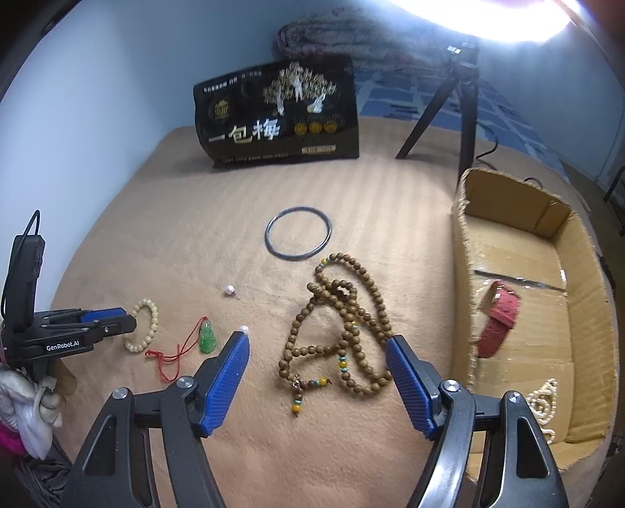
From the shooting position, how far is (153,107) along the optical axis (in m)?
0.404

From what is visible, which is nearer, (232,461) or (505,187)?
(232,461)

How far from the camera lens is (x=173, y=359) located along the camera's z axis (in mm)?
192

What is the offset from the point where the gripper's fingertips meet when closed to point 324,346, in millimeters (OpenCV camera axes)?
(6, 23, 55)

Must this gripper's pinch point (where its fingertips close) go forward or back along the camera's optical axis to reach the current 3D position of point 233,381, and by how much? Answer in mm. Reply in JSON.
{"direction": "back", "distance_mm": 37}

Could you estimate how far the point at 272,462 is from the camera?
0.454ft

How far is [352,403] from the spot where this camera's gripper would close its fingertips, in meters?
0.073

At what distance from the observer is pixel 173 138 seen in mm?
469

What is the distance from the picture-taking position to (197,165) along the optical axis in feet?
1.223

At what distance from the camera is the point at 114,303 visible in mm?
239

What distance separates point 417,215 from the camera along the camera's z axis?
0.245 m

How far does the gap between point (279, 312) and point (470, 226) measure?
0.715 feet

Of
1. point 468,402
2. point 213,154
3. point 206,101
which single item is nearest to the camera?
point 468,402

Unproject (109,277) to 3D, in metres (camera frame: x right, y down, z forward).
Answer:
(-0.309, 0.009, 0.265)

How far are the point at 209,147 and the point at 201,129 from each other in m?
0.033

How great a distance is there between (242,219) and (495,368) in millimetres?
303

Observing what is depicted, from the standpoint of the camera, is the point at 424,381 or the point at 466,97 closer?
the point at 424,381

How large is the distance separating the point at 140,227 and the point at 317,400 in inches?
14.17

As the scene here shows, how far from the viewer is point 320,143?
0.973 ft

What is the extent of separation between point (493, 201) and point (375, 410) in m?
0.241

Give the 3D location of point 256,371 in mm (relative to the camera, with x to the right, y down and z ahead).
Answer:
(-48, 81, 180)

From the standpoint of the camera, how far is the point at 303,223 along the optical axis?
257mm

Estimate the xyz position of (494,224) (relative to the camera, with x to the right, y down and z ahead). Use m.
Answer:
(0.208, -0.055, 0.217)

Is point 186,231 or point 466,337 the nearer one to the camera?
point 466,337

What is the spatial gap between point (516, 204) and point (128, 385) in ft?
1.555

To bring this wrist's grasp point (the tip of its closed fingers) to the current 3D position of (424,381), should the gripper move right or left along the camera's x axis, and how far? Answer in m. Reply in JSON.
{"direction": "right", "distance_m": 0.039}

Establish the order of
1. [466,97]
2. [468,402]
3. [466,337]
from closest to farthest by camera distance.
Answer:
[468,402], [466,337], [466,97]
